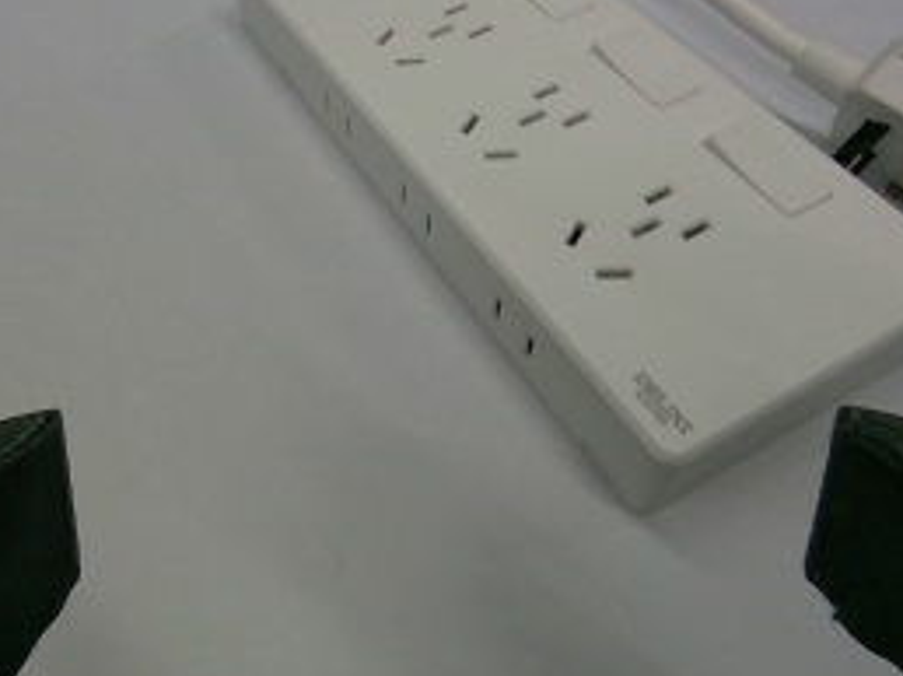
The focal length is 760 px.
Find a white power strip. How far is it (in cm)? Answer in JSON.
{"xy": [698, 285], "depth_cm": 16.4}
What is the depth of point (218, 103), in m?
0.246
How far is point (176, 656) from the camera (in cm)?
15.5
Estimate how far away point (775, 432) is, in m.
0.163
